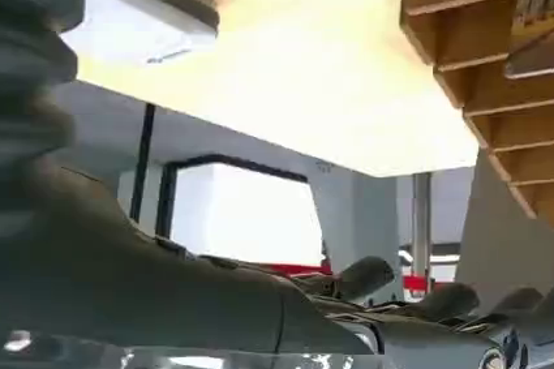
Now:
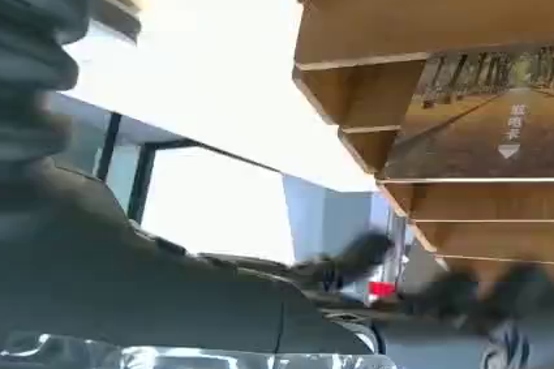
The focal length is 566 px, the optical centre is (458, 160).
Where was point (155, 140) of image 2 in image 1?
[179, 159]
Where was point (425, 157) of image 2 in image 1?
[536, 57]
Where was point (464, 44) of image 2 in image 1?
out of view
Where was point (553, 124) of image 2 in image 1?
out of view
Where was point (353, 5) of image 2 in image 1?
out of view
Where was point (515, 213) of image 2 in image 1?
out of view
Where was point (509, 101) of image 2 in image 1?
out of view
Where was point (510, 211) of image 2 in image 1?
out of view
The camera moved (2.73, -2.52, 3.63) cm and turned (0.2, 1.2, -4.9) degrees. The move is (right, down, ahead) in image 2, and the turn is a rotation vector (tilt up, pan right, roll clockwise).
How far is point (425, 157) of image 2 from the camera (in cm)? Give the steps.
In image 1: (536, 57)
Lens distortion: small
Without the rotation = (536, 57) rotated by (-0.2, -1.2, 4.9) degrees = (532, 66)
Shift in x = 532 - 425 = 107 px
Pixels from centre = 532 - 458 = 74 px
Depth = (focal length * move right - pixels from centre * move ahead) / shift = (566 * 2.73 - 74 * 3.63) / 107 = (1545.18 - 268.62) / 107 = 1276.56 / 107 = 11.9 cm
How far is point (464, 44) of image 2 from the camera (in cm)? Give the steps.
In image 1: out of view, so can't triangulate
Estimated depth ≈ 13.3 cm
